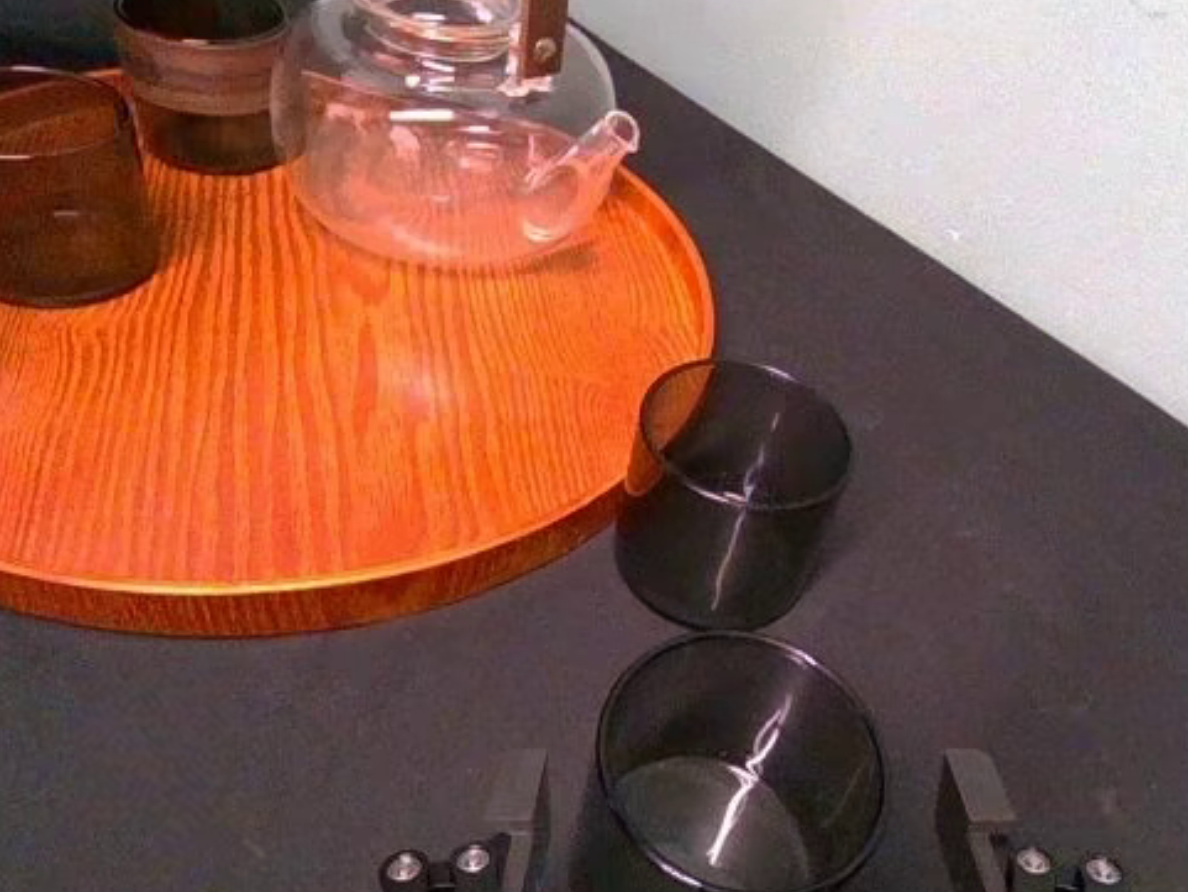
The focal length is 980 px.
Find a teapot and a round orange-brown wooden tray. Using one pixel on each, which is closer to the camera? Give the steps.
Teapot: pixel (450, 132), depth ≈ 36.2 cm
Round orange-brown wooden tray: pixel (307, 433), depth ≈ 32.4 cm
Depths: 32.4 < 36.2
Answer: round orange-brown wooden tray
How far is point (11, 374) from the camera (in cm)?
31.7
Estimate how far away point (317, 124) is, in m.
0.370
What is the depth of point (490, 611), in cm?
29.2
